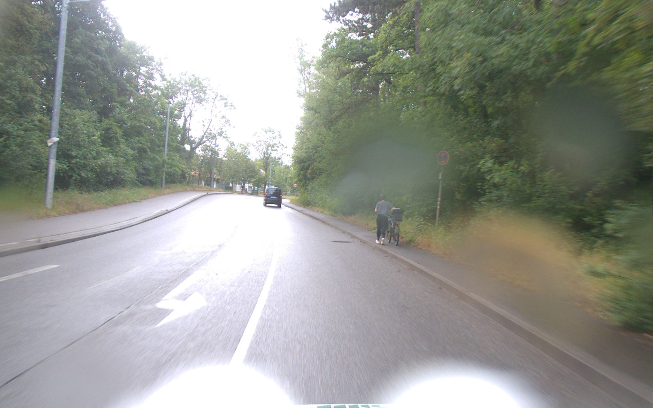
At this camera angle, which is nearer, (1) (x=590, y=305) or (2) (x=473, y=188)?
(1) (x=590, y=305)

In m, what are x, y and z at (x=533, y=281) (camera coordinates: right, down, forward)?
(3.50, 1.33, 9.52)

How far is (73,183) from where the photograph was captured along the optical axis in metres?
31.7

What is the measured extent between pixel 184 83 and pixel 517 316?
3043 inches

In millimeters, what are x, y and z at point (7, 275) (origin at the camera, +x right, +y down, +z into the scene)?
(-5721, 1264, 9687)

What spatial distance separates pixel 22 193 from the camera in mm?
22658

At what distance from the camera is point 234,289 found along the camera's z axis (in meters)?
9.25

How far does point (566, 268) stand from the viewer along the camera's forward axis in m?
8.69

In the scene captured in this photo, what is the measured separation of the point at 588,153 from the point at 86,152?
28113mm

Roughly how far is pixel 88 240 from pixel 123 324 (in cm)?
1055

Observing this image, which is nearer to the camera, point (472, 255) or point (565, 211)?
point (565, 211)

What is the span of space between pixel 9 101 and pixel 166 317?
64.2ft

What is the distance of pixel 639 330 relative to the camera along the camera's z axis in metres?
6.20

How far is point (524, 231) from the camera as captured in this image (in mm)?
12911

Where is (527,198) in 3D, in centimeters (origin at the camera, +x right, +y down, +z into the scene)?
(487, -5, 1366)

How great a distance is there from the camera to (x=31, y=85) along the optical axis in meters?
24.8

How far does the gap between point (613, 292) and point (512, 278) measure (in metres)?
3.59

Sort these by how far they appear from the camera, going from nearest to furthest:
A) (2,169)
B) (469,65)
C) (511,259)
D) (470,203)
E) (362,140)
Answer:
(511,259)
(469,65)
(470,203)
(2,169)
(362,140)

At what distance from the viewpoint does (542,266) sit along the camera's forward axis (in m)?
9.39

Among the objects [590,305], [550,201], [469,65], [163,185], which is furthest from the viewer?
[163,185]

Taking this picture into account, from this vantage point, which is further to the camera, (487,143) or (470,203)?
(470,203)

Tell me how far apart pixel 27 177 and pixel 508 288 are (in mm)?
25139

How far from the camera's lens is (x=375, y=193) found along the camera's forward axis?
1089 inches
